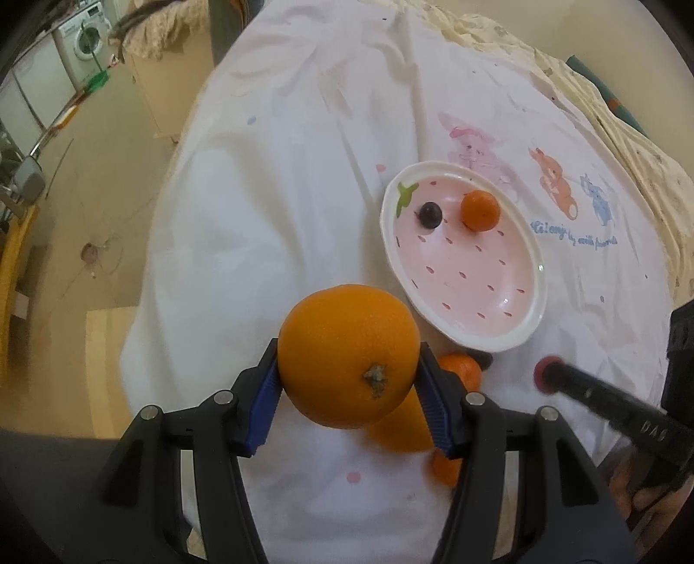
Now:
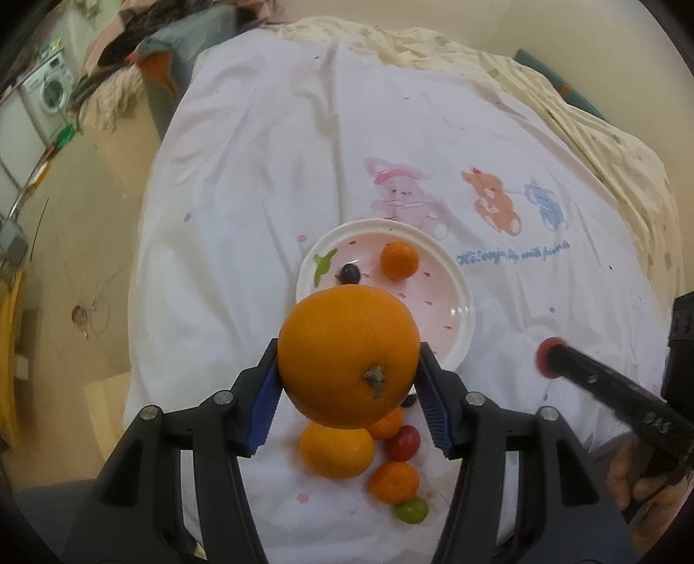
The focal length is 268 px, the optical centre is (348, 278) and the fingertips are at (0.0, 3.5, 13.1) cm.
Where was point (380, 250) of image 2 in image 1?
[460, 196]
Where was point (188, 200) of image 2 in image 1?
[252, 107]
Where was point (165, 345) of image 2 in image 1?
[196, 261]
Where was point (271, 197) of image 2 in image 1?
[349, 122]
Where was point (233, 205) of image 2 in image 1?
[306, 119]
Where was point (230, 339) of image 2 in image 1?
[291, 258]
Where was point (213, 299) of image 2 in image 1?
[275, 208]
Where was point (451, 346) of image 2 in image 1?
[527, 309]
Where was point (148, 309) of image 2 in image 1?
[180, 218]
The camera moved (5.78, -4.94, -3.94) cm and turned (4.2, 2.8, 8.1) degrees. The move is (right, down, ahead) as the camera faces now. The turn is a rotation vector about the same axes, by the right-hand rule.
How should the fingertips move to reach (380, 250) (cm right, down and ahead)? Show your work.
In image 1: (460, 196)
Lens distortion: too large to triangulate
Depth ≈ 31.9 cm
Right of the camera = (x − centre x) × depth ÷ focal length = (380 − 348) × 31.9 ÷ 268 = 3.8 cm
Down from the camera = (y − centre y) × depth ÷ focal length = (250 − 278) × 31.9 ÷ 268 = -3.3 cm
Offset = (right, down, depth) − fingertips = (3.8, -3.3, 31.9) − (0.0, 3.5, 13.1) = (3.8, -6.8, 18.8) cm
Would closing now pinch that exact spot? no
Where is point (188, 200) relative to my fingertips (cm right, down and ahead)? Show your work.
In image 1: (252, 107)
Lens distortion: too large to triangulate
Depth ≈ 25.8 cm
Right of the camera ≈ -18.5 cm
Down from the camera ≈ -9.0 cm
Offset = (right, down, depth) − fingertips = (-18.5, -9.0, 25.8) − (0.0, 3.5, 13.1) = (-18.5, -12.5, 12.7) cm
Would closing now pinch that exact spot? no
